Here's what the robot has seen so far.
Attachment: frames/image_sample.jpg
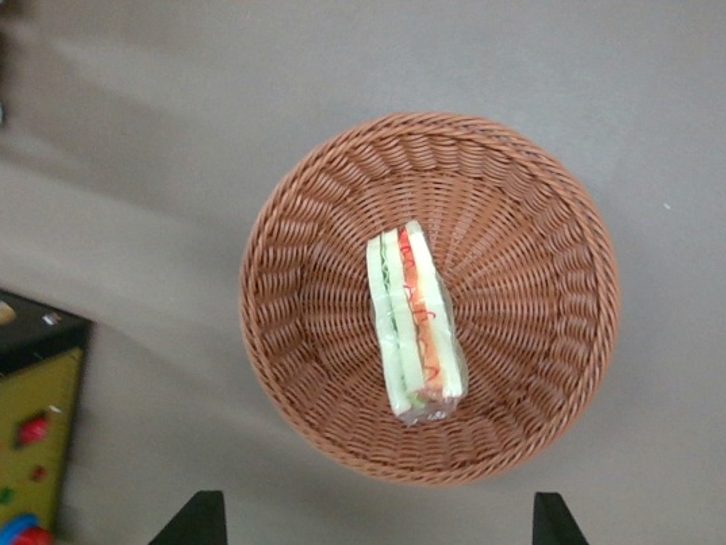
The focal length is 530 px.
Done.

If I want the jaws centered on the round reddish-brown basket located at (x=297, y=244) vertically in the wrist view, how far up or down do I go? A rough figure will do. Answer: Up 8 cm.
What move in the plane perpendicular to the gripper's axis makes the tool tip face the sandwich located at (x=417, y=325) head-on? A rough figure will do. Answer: Right 1 cm, up 2 cm.
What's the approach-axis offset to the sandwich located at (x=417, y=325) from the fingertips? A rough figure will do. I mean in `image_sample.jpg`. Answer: 21 cm.
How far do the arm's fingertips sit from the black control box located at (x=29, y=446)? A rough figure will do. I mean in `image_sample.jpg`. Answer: 43 cm.
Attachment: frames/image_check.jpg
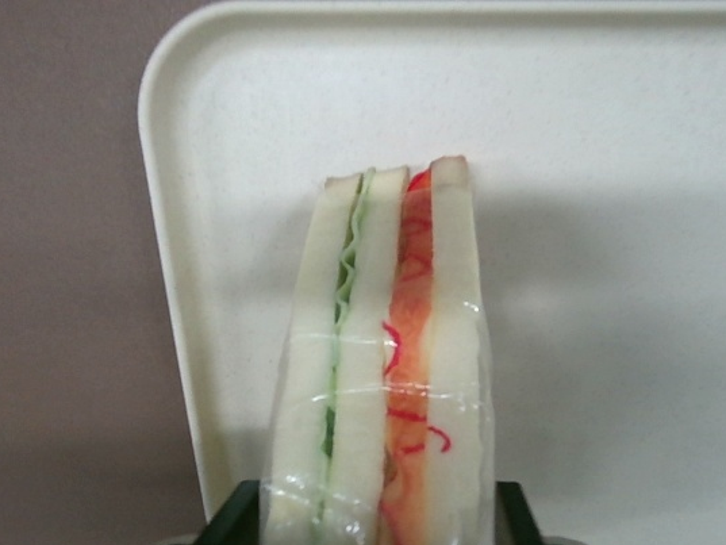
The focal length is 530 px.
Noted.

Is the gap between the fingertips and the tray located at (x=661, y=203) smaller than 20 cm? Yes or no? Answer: Yes.
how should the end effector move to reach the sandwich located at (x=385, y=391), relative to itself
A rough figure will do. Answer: Right 0 cm, up 5 cm, back 4 cm.
